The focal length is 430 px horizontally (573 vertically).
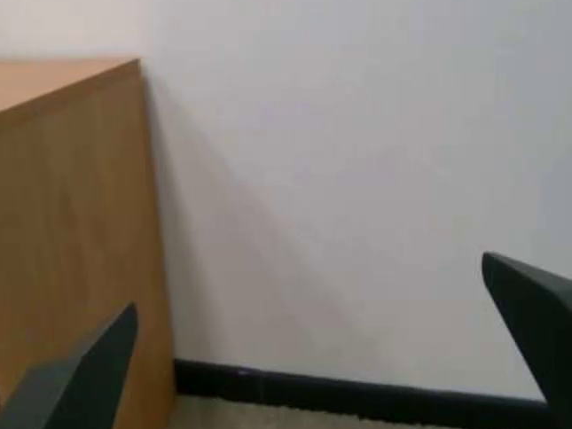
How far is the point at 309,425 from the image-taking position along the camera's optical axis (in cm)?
69.1

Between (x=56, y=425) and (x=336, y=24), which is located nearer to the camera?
(x=56, y=425)

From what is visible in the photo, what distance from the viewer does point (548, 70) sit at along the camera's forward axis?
512mm

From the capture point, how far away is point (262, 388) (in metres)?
0.715

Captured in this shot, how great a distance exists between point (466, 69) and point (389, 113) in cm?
9.9

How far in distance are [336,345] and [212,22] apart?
40.1cm

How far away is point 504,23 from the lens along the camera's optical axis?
1.663ft

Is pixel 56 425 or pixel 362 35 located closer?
pixel 56 425

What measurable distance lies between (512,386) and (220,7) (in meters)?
0.587

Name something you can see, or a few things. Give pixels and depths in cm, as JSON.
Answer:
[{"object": "table", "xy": [33, 168], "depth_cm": 39.6}]

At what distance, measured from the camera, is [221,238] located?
2.152 ft

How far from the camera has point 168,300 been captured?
697mm

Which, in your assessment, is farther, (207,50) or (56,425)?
(207,50)

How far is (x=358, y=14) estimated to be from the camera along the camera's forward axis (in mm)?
533

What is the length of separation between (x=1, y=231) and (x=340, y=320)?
1.496ft

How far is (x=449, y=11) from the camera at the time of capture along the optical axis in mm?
514

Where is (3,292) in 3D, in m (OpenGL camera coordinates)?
(-0.246, -0.051, -0.369)

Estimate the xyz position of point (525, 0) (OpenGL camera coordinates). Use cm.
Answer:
(27.5, 18.5, -49.6)
